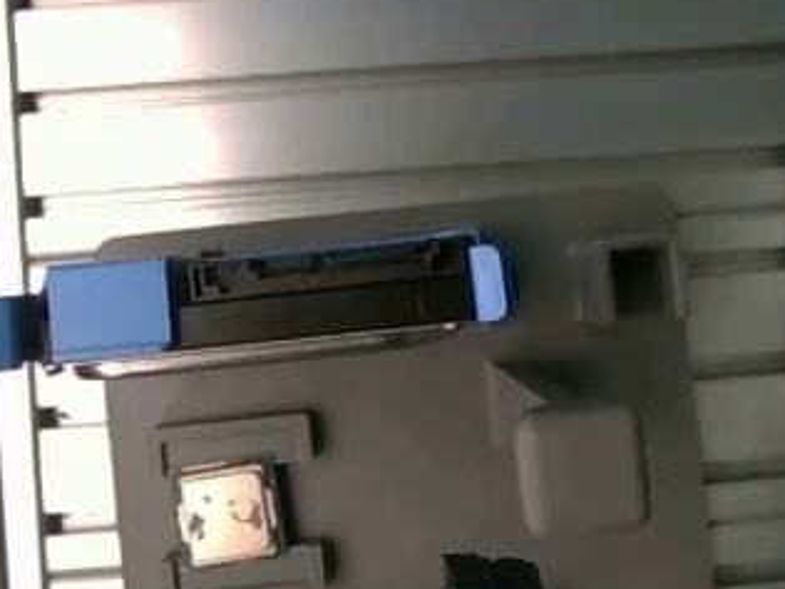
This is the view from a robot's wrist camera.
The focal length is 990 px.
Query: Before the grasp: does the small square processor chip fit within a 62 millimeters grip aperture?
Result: Yes
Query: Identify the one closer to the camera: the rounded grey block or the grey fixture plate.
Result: The rounded grey block
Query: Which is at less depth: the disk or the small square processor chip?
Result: The disk
